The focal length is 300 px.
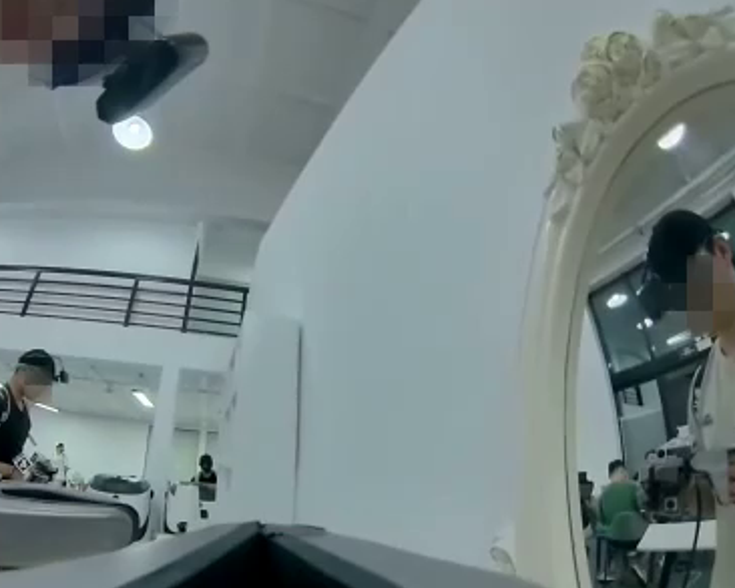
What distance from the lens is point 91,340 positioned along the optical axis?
253.4 centimetres

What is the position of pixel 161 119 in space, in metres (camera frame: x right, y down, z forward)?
(-2.440, -2.496, 3.314)

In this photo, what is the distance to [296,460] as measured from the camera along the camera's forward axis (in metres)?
0.987

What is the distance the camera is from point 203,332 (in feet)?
10.771

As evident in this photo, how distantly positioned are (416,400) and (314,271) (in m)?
0.835

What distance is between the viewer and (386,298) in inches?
27.71

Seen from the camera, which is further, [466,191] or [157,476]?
[157,476]

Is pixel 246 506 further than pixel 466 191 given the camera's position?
Yes

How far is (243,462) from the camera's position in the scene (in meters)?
0.892

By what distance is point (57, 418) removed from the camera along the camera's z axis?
285.7 cm

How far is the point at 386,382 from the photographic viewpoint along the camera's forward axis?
0.630 metres

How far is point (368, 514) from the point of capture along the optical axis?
1.787 feet

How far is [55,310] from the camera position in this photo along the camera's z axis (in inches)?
99.56

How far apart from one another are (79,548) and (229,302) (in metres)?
4.027

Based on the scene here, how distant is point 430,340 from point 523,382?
21.0 cm

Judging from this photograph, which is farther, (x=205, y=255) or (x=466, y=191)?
(x=205, y=255)

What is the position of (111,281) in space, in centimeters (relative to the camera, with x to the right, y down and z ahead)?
(-322.4, -34.8, 307.6)

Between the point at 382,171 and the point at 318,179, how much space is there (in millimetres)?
718

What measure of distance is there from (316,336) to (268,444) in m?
0.443

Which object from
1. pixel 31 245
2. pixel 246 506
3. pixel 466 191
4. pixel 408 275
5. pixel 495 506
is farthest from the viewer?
pixel 31 245

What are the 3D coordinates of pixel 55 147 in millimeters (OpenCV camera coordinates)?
(-3994, -2457, 2786)

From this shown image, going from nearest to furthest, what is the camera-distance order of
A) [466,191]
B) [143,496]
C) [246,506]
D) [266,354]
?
[466,191], [246,506], [266,354], [143,496]

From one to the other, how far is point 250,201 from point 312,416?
163.17 inches
